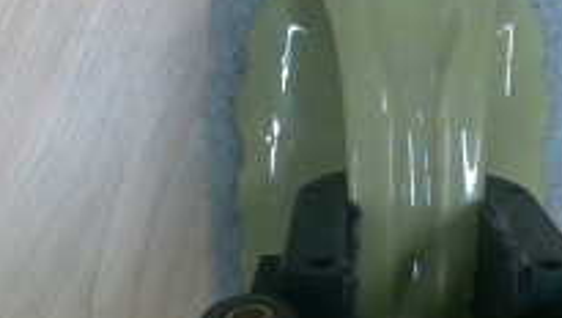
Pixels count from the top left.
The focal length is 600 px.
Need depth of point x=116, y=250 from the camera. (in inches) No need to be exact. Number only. 7
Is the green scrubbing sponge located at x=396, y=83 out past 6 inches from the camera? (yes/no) no
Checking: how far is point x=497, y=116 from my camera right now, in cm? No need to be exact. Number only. 11
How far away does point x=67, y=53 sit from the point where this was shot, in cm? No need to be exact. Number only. 18
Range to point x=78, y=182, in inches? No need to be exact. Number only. 7
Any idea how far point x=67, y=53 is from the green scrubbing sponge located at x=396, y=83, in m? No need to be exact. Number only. 0.12
